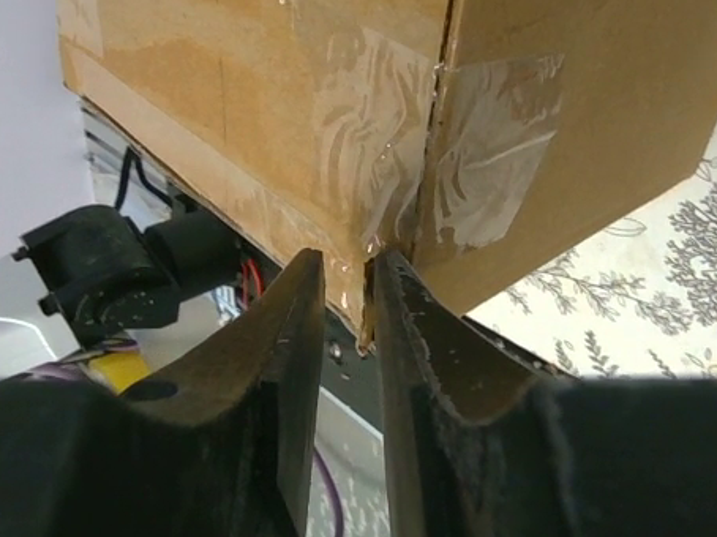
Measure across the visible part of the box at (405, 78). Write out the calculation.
Actual size ≈ 23.9 cm
Opposite edges: (61, 34), (714, 119)
Size in the image = sqrt((714 - 61)^2 + (119 - 34)^2) = 659 px
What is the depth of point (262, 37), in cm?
16.5
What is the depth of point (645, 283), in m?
0.28
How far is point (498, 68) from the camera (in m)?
0.14
